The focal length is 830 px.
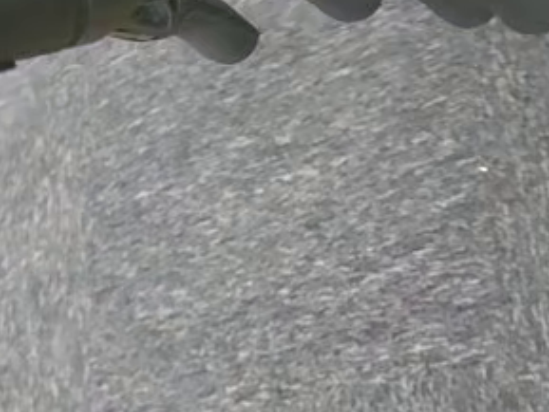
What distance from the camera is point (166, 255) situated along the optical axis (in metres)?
1.000

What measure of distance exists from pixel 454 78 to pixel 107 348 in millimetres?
518

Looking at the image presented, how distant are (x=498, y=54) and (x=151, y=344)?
508 millimetres

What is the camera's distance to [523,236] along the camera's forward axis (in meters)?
0.754

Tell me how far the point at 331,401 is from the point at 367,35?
0.409m

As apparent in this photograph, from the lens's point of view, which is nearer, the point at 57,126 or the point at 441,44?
the point at 441,44

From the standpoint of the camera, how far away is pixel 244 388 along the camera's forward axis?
88.0 cm

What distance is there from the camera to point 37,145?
3.913ft

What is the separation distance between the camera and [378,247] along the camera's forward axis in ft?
2.753

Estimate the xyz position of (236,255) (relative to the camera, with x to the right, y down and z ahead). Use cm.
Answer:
(-4.1, 5.7, 94.2)

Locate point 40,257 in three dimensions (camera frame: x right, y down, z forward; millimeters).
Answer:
(-305, 71, 1124)

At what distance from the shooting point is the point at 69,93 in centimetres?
118.6

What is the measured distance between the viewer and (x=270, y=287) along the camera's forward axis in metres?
0.901

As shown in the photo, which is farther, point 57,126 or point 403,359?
point 57,126

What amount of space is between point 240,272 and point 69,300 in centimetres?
26.5

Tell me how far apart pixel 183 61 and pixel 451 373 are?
1.801 feet

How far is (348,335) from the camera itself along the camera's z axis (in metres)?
0.826

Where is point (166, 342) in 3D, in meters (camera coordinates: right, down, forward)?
(-0.123, 0.159, 0.960)

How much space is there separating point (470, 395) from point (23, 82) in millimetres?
826

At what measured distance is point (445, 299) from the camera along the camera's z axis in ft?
2.554
